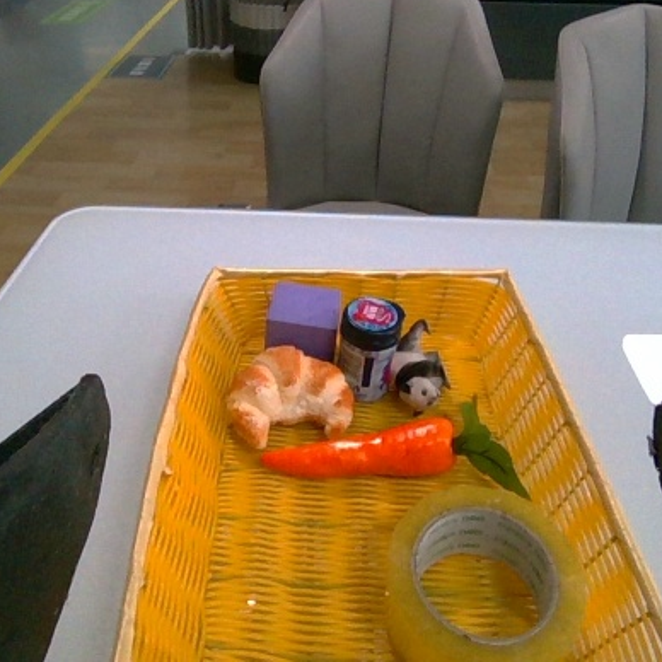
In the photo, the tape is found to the right of the gripper.
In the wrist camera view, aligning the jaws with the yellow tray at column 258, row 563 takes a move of 4.3 centimetres to the left and 31.3 centimetres down.
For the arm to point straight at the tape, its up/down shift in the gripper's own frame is 27.8 centimetres down.
